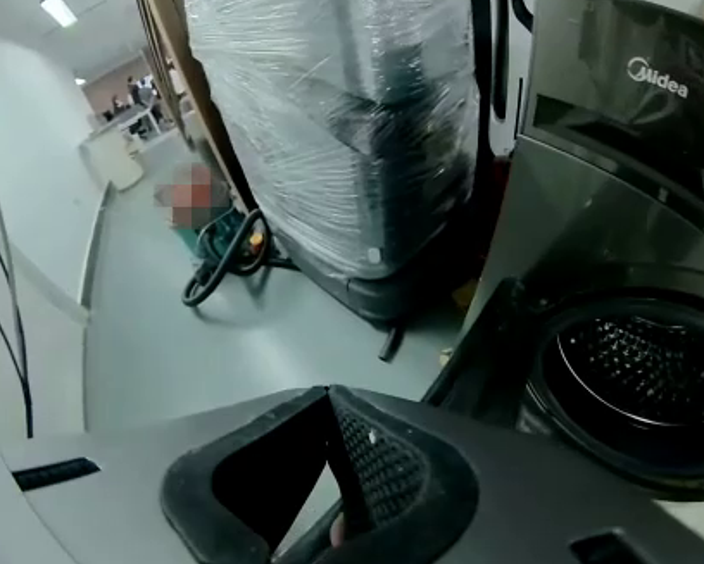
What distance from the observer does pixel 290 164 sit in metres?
0.550

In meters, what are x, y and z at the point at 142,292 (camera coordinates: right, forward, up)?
(-1.147, 1.174, -0.076)

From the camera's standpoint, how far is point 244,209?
129.7 cm

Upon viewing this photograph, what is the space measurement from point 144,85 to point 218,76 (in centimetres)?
604.7

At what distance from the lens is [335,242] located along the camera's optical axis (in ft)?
2.147

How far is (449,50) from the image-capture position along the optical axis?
1.327 ft

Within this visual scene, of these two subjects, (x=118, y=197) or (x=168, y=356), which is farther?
(x=118, y=197)

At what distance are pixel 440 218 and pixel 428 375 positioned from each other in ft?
1.495

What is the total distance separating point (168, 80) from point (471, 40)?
104.21 inches

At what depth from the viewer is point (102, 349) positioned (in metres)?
0.967

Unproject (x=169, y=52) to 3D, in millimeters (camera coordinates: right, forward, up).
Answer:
(-725, 678, 938)

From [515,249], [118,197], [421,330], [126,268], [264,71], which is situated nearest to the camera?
[515,249]

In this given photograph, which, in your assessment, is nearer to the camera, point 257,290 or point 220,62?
point 220,62

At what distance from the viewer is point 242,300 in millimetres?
1030

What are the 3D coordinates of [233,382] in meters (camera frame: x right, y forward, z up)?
(-0.402, 0.825, -0.355)

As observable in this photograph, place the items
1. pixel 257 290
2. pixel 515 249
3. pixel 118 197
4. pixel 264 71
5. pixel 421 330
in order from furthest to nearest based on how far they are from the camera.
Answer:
1. pixel 118 197
2. pixel 257 290
3. pixel 421 330
4. pixel 264 71
5. pixel 515 249

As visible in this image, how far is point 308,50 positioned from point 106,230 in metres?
2.559

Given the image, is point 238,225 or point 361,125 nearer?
point 361,125

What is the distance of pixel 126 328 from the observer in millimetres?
1033

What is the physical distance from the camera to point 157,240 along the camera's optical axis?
1.451 meters

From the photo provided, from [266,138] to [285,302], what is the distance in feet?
2.036

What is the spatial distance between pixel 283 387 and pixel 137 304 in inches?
39.40

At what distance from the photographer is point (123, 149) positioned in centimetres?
206.5
